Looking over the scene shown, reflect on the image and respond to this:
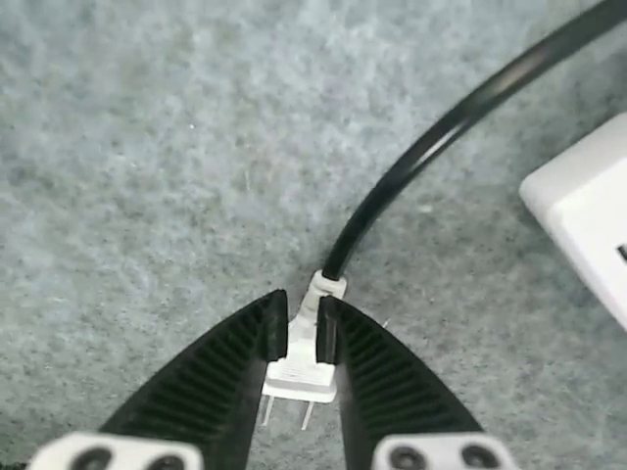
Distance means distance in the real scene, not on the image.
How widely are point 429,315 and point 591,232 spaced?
51 millimetres

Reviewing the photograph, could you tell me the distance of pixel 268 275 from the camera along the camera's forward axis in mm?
124

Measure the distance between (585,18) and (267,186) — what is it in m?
0.077

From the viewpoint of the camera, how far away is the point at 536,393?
5.59 inches

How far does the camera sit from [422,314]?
12.9cm

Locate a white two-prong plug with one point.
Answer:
(303,364)

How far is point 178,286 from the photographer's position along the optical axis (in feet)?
0.421

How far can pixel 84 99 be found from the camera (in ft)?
0.336

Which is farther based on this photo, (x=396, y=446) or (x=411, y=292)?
(x=411, y=292)

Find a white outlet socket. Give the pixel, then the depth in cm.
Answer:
(588, 211), 8.9 cm

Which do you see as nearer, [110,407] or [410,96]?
[410,96]

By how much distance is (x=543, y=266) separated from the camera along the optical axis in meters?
0.119

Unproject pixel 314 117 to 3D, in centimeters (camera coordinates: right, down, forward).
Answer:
(-0.2, -2.7, 10.2)

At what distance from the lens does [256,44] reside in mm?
95

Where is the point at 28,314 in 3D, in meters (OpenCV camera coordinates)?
(-0.091, 0.025, 0.137)

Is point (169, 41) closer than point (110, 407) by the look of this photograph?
Yes

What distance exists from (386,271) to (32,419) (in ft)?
0.470

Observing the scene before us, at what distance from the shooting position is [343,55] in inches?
3.74

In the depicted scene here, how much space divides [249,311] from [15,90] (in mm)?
76
